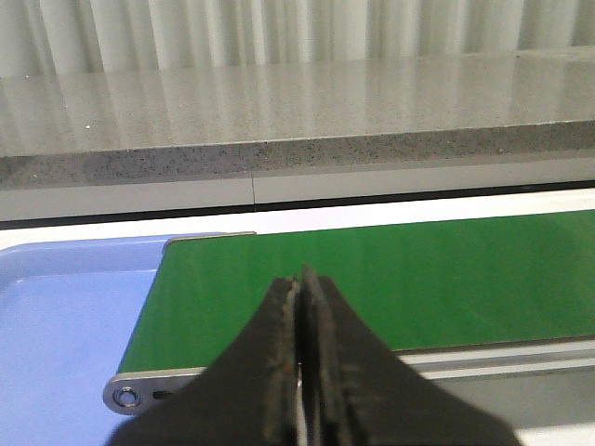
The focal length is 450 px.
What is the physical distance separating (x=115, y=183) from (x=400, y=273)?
0.398 metres

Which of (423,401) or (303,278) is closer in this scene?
(423,401)

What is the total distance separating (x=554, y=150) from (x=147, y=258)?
1.653 ft

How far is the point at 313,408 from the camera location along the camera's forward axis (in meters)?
0.092

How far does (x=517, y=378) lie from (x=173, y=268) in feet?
0.821

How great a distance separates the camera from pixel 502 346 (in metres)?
0.269

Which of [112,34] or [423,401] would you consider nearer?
[423,401]

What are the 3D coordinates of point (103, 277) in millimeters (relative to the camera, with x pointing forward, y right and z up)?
(472, -200, -77)

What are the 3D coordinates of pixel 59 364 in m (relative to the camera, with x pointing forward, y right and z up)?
(0.363, -0.189, -0.128)

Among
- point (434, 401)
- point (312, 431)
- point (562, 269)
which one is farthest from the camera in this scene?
point (562, 269)

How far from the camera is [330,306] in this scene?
98 millimetres

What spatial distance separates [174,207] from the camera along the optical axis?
23.71 inches

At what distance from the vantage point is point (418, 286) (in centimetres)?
32.0

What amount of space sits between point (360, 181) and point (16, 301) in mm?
404

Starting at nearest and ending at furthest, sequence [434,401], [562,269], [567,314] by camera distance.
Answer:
[434,401], [567,314], [562,269]

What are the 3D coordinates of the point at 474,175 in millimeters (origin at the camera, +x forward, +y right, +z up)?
(600, 231, 36)

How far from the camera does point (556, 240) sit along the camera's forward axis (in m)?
0.364

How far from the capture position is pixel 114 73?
1039 mm

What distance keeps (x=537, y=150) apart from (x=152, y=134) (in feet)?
1.620

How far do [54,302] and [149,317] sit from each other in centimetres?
18.4

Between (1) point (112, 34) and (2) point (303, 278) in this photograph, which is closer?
(2) point (303, 278)

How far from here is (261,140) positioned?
557 mm

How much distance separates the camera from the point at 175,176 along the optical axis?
0.573m
